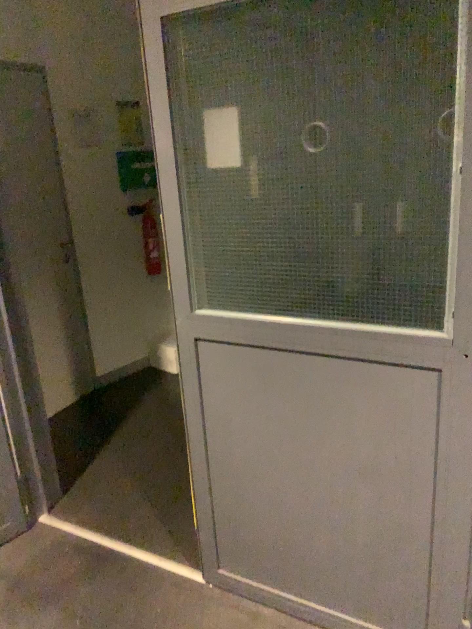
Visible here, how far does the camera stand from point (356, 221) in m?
1.28

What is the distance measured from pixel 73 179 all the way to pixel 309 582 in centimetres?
262

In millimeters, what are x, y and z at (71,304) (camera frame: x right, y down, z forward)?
(-1053, -19, 3381)

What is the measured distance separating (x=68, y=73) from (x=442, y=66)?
2.64 meters

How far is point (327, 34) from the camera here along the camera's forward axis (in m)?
1.19

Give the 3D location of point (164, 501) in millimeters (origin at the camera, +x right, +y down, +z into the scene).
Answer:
(-320, 882, 2391)

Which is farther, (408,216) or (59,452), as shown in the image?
(59,452)

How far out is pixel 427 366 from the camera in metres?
1.28

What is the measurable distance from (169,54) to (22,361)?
140 cm

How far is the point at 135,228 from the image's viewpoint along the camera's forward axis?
3740mm

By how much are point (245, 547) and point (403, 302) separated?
3.34ft

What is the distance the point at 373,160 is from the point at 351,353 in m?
0.49

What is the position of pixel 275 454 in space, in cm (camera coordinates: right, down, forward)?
(12, 44, 158)

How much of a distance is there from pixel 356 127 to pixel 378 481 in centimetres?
93

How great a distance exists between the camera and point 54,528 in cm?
225

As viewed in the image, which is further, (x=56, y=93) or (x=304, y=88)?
(x=56, y=93)

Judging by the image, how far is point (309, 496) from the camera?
5.12 feet

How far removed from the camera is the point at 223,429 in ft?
5.41

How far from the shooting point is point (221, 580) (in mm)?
1862

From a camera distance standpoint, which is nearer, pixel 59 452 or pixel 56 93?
pixel 59 452

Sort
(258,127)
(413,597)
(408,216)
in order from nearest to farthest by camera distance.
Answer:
1. (408,216)
2. (258,127)
3. (413,597)

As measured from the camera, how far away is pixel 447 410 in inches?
50.6

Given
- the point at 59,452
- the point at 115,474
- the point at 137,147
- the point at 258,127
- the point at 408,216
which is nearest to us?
the point at 408,216
